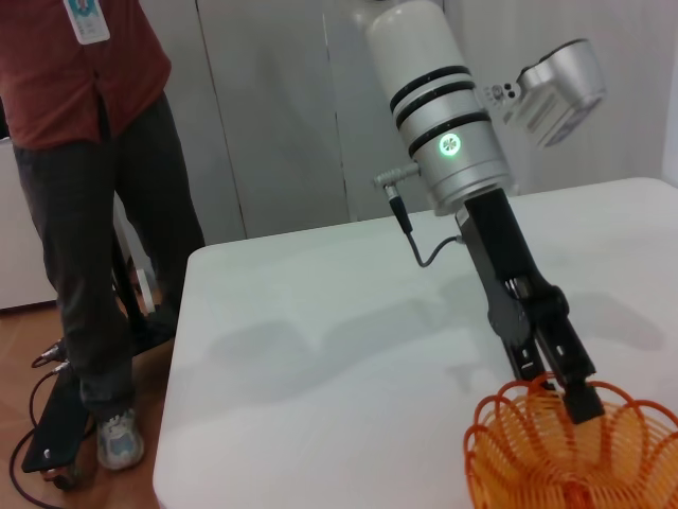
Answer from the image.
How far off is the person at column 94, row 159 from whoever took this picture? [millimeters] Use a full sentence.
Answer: In camera coordinates, the person at column 94, row 159 has a depth of 1264mm.
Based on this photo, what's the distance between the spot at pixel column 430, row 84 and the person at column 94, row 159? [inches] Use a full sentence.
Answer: The distance from the spot at pixel column 430, row 84 to the person at column 94, row 159 is 40.3in.
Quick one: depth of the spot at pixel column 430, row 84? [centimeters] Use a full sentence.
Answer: Looking through the camera, the spot at pixel column 430, row 84 is about 40.1cm away.
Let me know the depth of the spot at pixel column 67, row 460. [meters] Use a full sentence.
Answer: From the lens, the spot at pixel column 67, row 460 is about 1.455m away.
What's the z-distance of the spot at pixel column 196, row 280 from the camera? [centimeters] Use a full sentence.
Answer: From the lens, the spot at pixel column 196, row 280 is about 70.6cm away.
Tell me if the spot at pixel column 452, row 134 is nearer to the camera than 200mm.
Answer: no
